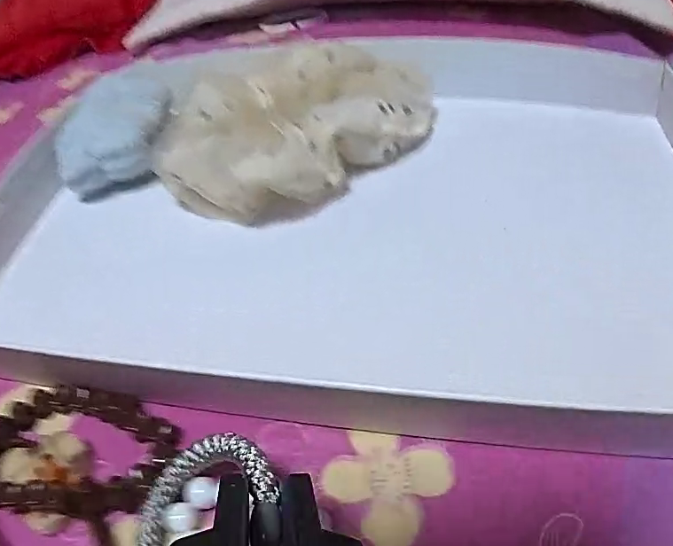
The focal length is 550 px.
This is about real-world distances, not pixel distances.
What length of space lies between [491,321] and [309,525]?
10.8cm

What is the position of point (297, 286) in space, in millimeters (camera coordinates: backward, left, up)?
(-200, 14, -5)

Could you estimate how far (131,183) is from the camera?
0.878 ft

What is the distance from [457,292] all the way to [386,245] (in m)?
0.035

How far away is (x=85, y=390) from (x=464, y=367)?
0.128m

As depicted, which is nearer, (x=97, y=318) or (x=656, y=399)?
(x=656, y=399)

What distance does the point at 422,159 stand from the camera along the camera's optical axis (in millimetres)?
246

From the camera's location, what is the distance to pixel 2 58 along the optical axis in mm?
461

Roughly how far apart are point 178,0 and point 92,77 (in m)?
0.097

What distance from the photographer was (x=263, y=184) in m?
0.215

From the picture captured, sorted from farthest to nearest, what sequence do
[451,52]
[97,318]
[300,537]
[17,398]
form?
1. [451,52]
2. [97,318]
3. [17,398]
4. [300,537]

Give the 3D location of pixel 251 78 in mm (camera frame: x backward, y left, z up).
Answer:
(-257, 39, 97)

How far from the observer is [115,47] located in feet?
1.459

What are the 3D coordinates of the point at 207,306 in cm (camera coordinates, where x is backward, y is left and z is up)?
(-19.9, 4.8, -1.2)

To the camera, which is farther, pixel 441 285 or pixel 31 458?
pixel 441 285

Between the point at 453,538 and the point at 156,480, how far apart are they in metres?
0.086

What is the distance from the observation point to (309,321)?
18.8 centimetres

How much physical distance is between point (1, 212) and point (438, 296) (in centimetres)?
21.2

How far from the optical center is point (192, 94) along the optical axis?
244 mm

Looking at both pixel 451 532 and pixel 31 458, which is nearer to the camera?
pixel 451 532

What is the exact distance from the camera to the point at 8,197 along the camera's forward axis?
9.57 inches

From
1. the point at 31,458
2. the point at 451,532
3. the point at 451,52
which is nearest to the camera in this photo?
the point at 451,532

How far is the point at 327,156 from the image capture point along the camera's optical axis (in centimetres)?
22.2
